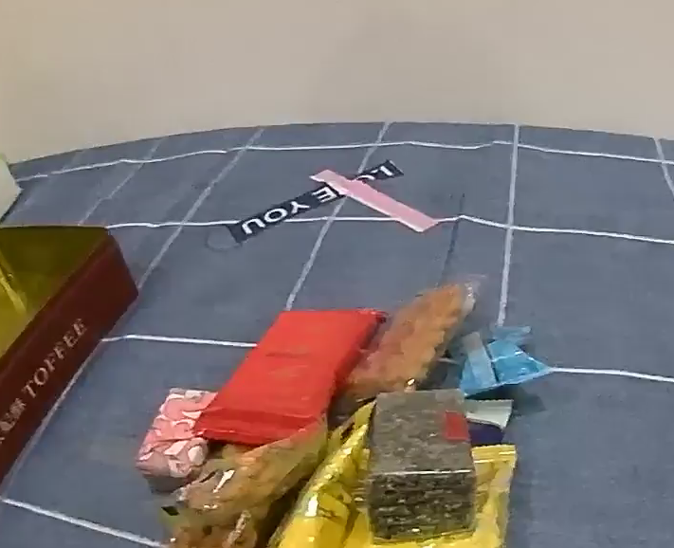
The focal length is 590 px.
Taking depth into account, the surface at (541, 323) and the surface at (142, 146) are 19.1 inches apart.
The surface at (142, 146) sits 24.3 inches from the camera.
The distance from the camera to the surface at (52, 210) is 21.5 inches.
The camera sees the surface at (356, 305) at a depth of 13.3 inches.
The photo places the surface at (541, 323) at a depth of 11.9 inches.
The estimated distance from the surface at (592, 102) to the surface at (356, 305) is 11.9 inches.
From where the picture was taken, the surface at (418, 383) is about 9.9 inches away.
